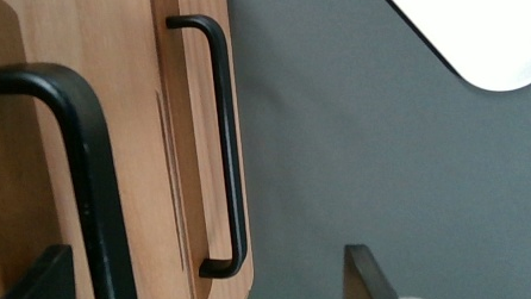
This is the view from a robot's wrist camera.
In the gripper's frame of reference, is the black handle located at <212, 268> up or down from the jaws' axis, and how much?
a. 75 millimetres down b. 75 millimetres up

a

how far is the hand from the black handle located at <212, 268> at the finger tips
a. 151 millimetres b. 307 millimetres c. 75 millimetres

a

